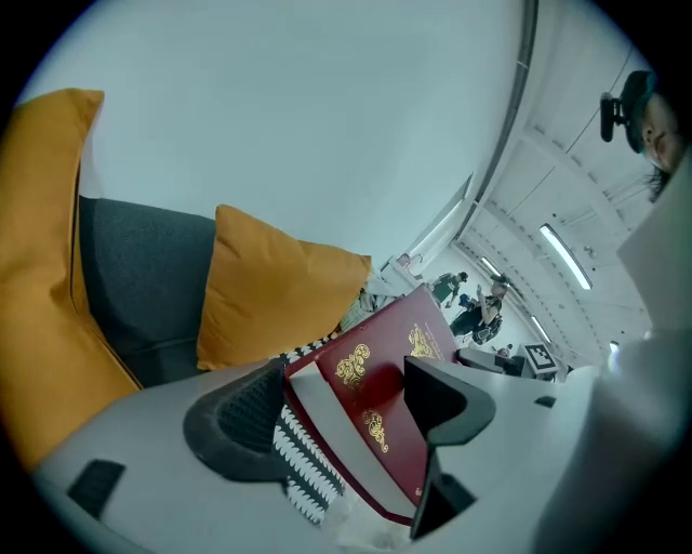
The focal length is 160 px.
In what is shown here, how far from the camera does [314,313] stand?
1.470ft

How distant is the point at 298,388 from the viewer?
0.072 m

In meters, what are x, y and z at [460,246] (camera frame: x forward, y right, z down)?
(4.236, 3.398, -1.005)

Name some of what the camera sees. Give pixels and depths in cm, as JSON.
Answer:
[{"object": "book", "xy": [372, 396], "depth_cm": 7.4}]

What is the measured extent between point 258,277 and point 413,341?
24.5 centimetres

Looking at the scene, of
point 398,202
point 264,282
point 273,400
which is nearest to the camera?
point 273,400

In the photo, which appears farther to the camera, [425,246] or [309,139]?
[425,246]

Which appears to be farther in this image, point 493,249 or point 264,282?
point 493,249

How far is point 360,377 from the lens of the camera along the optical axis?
74 millimetres

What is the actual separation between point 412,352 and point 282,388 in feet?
0.271

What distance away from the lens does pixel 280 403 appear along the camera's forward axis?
0.073 metres

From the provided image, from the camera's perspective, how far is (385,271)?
1428 mm

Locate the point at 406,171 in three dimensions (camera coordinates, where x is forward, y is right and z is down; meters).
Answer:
(0.627, 0.268, -0.484)

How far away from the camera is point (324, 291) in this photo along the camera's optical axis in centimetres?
41.8

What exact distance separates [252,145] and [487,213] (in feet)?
12.276

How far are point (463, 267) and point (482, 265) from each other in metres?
0.642

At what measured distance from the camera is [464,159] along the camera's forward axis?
3.000 ft

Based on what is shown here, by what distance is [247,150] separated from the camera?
0.798 ft
